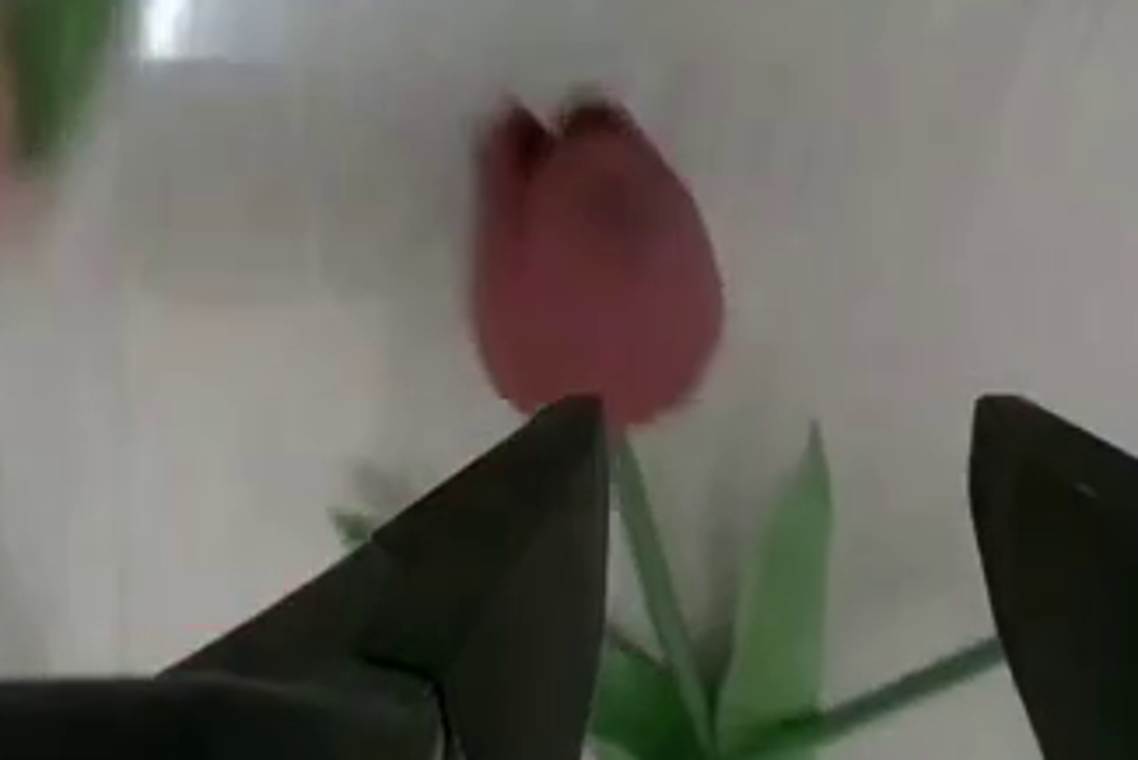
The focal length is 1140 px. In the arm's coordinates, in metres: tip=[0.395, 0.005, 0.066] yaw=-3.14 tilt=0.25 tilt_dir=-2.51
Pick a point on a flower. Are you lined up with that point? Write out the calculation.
Flower: pixel (593, 250)
Spot straight below the gripper: (677, 309)
Error right in the picture ≈ -0.012 m
Error up in the picture ≈ 0.009 m
Picture right, in the arm's axes = (cos(yaw), sin(yaw)) = (cos(-3.14), sin(-3.14)) = (-1.000, -0.002)
Picture up, in the arm's axes = (-sin(yaw), cos(yaw)) = (0.002, -1.000)
Move = error right × picture right + error up × picture up = -0.012 × (-1.000, -0.002) + 0.009 × (0.002, -1.000) = (0.012, -0.009) m
Goal = tip + move = (0.395, 0.005) + (0.012, -0.009) = (0.407, -0.004) m
Length of the move = √(0.012² + (-0.009)²) = 0.015 m
Lined up (within 0.02 m)? 0.015 < 0.02, so yes
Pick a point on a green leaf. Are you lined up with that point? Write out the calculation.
Green leaf: pixel (772, 681)
Spot straight below the gripper: (677, 309)
Error right in the picture ≈ 0.019 m
Error up in the picture ≈ -0.071 m
Picture right, in the arm's axes = (cos(yaw), sin(yaw)) = (cos(-3.14), sin(-3.14)) = (-1.000, -0.002)
Picture up, in the arm's axes = (-sin(yaw), cos(yaw)) = (0.002, -1.000)
Move = error right × picture right + error up × picture up = 0.019 × (-1.000, -0.002) + (-0.071) × (0.002, -1.000) = (-0.019, 0.071) m
Goal = tip + move = (0.395, 0.005) + (-0.019, 0.071) = (0.376, 0.076) m
Length of the move = √((-0.019)² + 0.071²) = 0.073 m
Lined up (within 0.02 m)? 0.073 ≥ 0.02, so no
